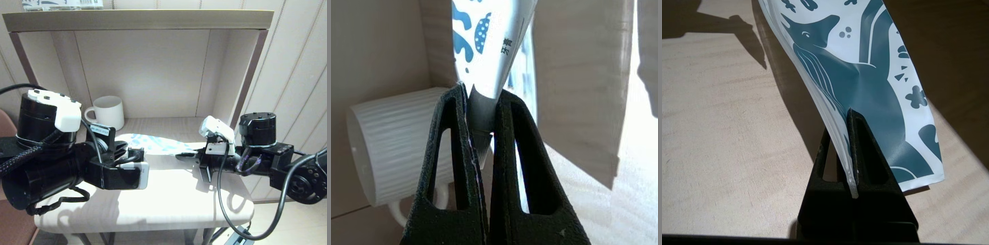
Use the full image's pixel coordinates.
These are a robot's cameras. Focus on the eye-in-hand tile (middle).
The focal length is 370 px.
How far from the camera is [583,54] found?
0.21 m

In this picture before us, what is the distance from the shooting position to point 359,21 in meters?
0.35

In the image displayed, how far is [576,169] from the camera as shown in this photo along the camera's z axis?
0.23 meters

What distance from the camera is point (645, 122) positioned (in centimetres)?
18.9

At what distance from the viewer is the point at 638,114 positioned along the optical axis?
192 millimetres

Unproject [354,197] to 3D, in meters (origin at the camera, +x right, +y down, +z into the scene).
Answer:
(-0.153, 0.082, 0.388)

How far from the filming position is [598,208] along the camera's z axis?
22.9 centimetres

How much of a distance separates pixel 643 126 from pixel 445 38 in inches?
8.41

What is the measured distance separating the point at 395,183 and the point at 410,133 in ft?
0.14

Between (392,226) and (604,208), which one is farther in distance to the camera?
(392,226)

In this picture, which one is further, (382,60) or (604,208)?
(382,60)

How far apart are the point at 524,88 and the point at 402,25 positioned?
186 millimetres

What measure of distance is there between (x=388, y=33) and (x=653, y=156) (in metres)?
0.28

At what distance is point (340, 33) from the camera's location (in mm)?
347

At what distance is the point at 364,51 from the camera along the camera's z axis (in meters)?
0.36

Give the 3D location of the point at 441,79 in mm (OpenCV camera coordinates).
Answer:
(-55, -45, 378)

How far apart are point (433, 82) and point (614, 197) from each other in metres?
0.24

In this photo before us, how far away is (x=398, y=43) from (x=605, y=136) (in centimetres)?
25.2

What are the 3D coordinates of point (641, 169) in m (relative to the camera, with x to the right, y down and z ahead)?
(0.074, 0.024, 0.197)

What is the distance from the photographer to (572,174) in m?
0.24

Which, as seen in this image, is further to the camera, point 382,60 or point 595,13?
point 382,60
